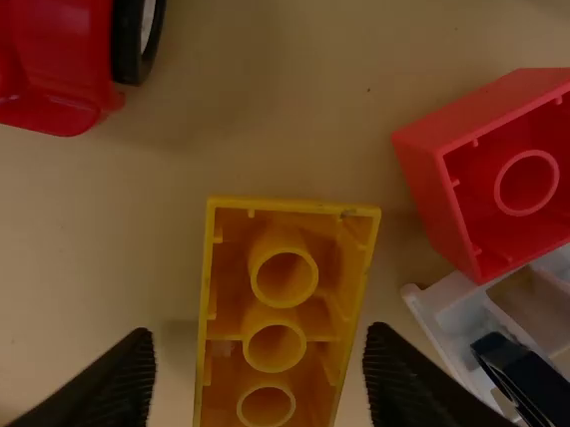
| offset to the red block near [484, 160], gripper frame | 4.3 centimeters right, 4.8 centimeters up, 0.1 centimeters forward |
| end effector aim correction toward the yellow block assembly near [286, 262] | 0.6 centimeters right, 2.4 centimeters up |
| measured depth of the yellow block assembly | 8.5 centimeters |
